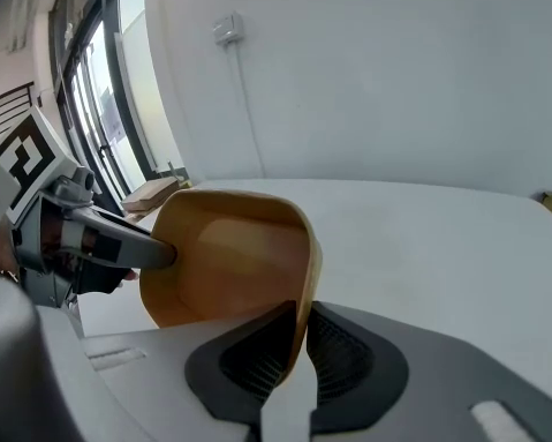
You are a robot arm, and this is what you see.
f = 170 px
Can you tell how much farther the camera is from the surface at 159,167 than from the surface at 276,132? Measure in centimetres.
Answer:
87.1 centimeters
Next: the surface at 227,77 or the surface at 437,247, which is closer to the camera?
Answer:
the surface at 437,247
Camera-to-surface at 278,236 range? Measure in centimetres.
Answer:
14.1 centimeters
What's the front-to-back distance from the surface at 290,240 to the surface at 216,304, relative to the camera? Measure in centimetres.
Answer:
2.2 centimeters
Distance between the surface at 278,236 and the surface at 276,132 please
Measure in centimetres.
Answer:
46.7 centimeters
